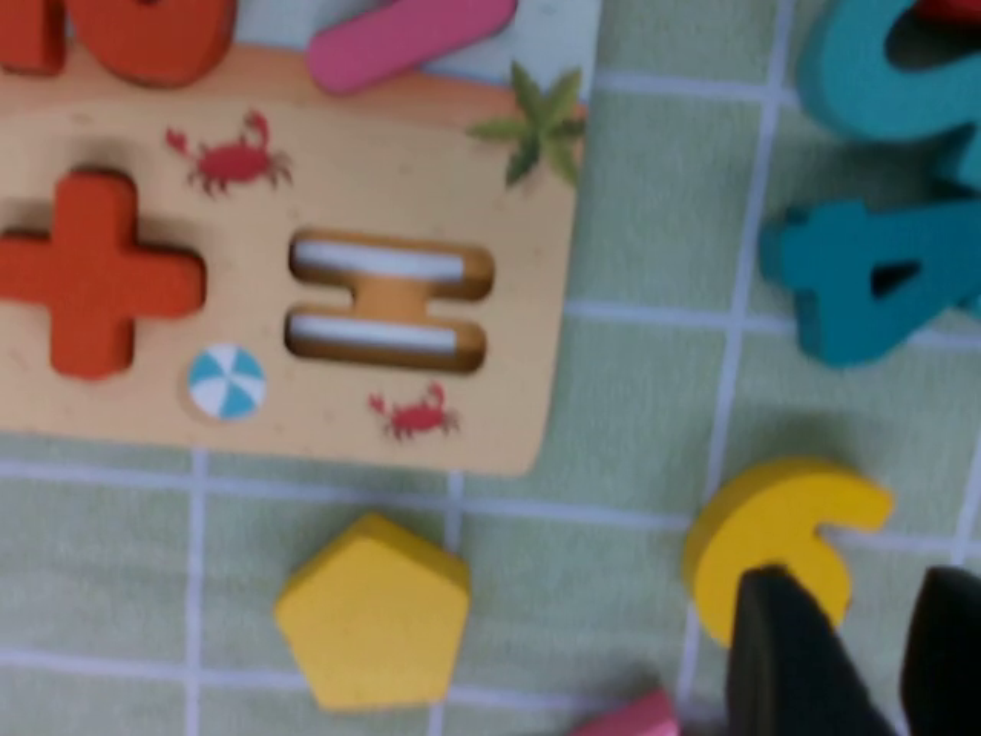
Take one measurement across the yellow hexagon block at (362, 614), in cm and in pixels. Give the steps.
Physical size ~ 3.3 cm
Endpoints: (283, 593), (460, 641)
Apparent size = sqrt((460 - 283)**2 + (641 - 593)**2) = 183 px
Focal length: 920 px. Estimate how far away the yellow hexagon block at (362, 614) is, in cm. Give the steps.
Depth = focal length * physical size / apparent size = 920 * 3.3 / 183 = 16.6 cm
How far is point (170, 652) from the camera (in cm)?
17.7
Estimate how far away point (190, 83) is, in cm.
14.9
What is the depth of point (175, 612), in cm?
17.5
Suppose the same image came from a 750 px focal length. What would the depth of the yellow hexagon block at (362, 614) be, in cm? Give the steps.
Depth = focal length * physical size / apparent size = 750 * 3.3 / 183 = 13.5 cm
